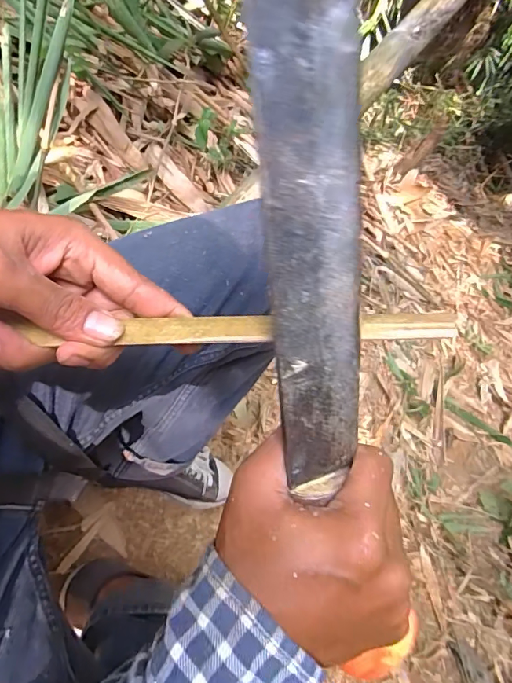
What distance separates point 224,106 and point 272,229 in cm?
137.8

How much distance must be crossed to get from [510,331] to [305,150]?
92.37 inches

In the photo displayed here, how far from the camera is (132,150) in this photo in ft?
2.961

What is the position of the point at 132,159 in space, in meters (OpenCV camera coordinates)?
(-0.259, -0.382, 0.911)

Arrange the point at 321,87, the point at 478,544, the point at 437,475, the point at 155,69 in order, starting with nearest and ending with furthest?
the point at 321,87 → the point at 155,69 → the point at 478,544 → the point at 437,475

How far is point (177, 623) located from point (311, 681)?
0.065 meters

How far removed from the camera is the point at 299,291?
0.191 metres

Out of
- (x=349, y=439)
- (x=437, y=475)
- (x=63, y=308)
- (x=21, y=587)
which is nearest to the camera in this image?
(x=63, y=308)

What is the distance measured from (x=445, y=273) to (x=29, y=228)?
2.406m

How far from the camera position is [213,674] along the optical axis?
20.7 centimetres

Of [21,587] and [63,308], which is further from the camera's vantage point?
[21,587]

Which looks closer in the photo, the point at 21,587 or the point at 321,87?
the point at 321,87

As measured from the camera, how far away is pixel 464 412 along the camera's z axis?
1.488m

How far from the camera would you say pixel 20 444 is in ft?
1.185

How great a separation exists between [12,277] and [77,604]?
47.1 centimetres

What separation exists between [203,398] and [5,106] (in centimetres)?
52.7

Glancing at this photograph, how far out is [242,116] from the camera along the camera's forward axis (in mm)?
1415

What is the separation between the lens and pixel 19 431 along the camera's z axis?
359 millimetres

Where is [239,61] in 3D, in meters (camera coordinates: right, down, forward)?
(-0.059, -0.989, 1.503)

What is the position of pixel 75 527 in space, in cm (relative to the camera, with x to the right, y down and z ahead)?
(-23.0, 23.2, 60.6)

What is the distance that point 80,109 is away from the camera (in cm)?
85.6

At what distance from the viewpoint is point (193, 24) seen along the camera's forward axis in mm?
1455

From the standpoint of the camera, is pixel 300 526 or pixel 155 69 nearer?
pixel 300 526
